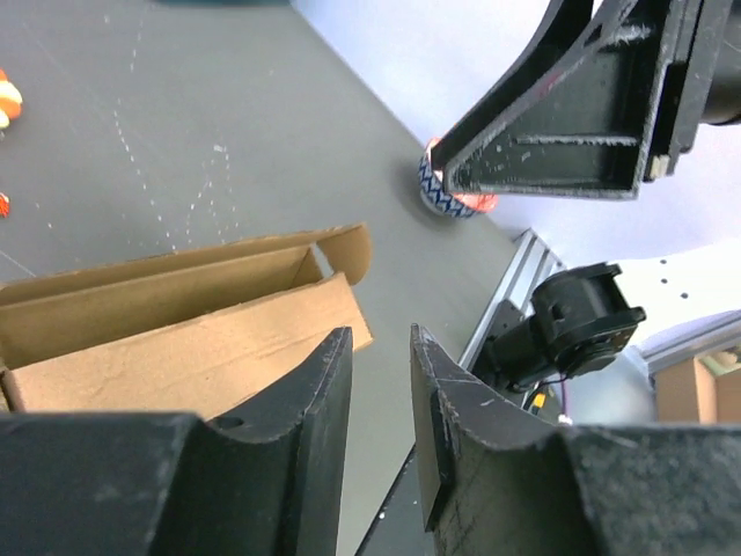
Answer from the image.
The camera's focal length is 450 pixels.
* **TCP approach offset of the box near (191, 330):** 1.4 in
